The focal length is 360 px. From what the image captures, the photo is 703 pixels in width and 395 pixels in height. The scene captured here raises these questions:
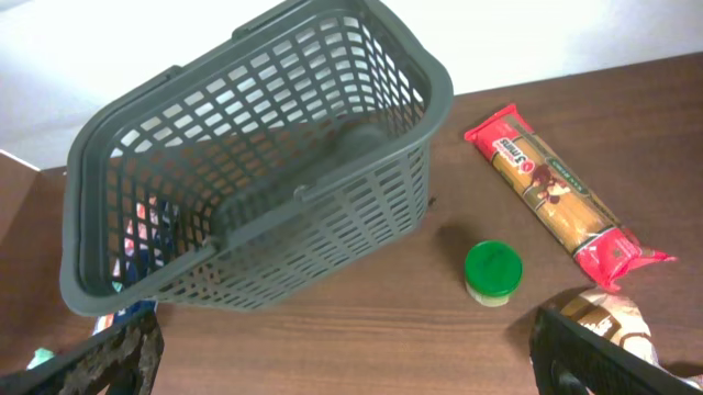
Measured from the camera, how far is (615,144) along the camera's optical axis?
1.765ft

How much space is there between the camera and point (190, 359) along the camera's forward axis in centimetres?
58.1

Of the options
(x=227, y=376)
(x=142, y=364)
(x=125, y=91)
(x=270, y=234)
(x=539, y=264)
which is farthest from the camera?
(x=125, y=91)

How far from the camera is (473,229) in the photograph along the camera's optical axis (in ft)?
1.775

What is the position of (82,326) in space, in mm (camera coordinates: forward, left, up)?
(678, 510, -250)

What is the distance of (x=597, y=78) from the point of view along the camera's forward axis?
1.964 feet

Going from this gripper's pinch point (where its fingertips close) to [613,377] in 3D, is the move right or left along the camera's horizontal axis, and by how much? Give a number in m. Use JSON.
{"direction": "right", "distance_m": 0.046}

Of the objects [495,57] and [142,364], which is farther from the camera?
[495,57]

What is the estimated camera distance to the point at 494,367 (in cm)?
45.2

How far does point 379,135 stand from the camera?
635 mm

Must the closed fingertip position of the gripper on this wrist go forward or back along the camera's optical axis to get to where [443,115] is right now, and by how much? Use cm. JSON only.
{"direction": "forward", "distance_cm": 21.9}

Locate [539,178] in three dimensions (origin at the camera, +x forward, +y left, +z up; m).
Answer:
(0.508, -0.274, 0.026)

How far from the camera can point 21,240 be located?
0.851 m

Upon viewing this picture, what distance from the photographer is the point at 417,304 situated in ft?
1.692

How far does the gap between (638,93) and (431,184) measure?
0.358 meters

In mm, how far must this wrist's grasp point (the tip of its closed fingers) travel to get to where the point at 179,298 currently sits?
356

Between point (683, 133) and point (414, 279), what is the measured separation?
44.7 cm

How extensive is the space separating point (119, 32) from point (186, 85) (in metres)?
0.207

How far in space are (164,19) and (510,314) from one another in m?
0.669

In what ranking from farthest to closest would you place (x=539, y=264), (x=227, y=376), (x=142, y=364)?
1. (x=227, y=376)
2. (x=539, y=264)
3. (x=142, y=364)

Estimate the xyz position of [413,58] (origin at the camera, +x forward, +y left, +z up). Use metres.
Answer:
(0.354, -0.065, 0.138)

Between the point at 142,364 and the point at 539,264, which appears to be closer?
the point at 142,364

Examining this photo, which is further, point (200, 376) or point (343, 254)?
point (200, 376)

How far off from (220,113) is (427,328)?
1.436ft

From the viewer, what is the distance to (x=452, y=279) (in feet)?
1.699

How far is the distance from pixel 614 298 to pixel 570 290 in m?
0.049

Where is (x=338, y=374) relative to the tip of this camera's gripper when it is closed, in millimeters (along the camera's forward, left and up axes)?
(408, 13, -218)
